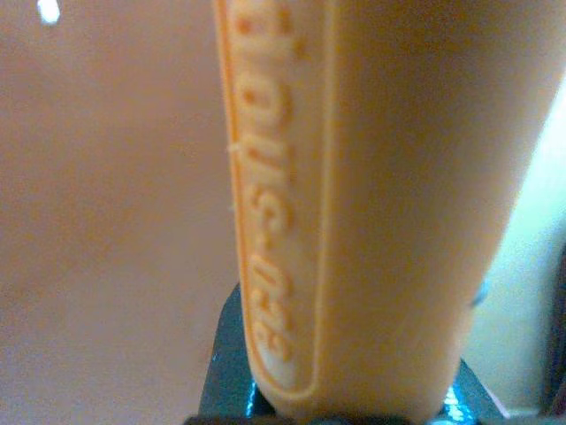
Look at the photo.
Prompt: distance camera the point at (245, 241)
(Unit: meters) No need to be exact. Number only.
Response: 0.06

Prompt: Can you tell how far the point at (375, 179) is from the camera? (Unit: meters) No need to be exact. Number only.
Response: 0.05

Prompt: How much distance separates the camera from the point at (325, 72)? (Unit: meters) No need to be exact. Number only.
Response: 0.04

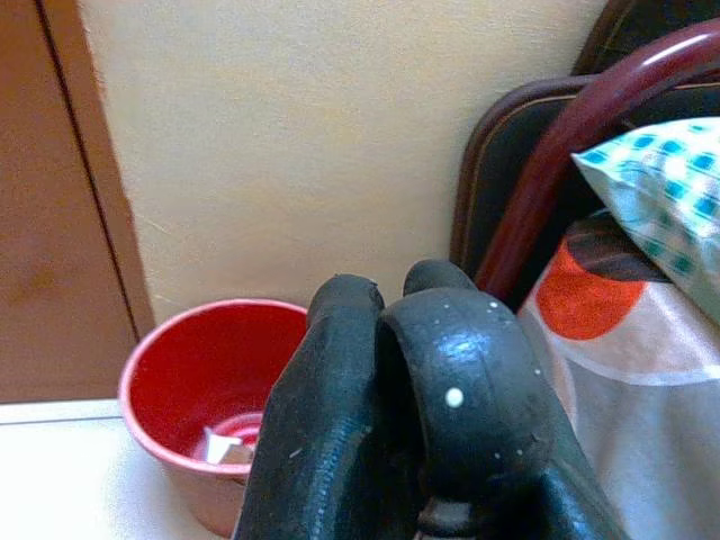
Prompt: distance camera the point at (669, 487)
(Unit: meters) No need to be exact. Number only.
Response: 0.36

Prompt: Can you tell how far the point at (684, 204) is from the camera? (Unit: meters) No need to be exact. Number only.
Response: 0.37

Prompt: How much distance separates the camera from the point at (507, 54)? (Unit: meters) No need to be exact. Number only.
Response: 0.51

